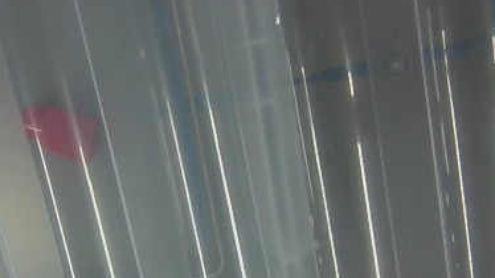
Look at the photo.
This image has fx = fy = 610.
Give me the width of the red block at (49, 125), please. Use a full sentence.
The real-world width of the red block at (49, 125) is close to 2.1 centimeters.

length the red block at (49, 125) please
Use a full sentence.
Physically, the red block at (49, 125) is about 3.3 centimeters in length.

